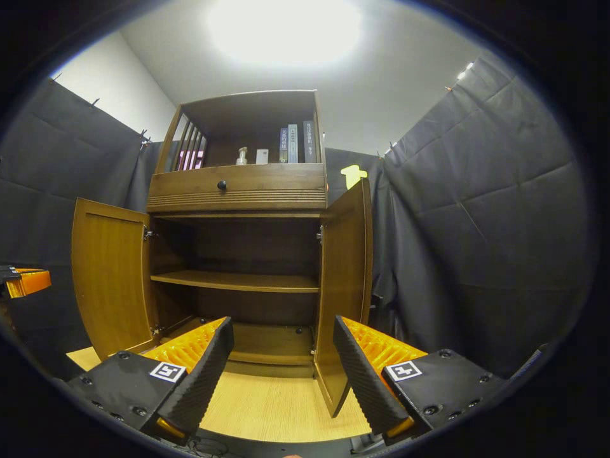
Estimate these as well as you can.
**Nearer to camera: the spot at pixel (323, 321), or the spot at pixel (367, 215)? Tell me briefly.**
Closer: the spot at pixel (367, 215)

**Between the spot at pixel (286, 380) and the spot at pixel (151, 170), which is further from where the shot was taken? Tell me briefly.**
The spot at pixel (151, 170).

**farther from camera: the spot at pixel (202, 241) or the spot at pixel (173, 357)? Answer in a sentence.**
I think the spot at pixel (202, 241).

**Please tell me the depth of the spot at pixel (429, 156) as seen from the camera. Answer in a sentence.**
It's about 89.6 centimeters away.

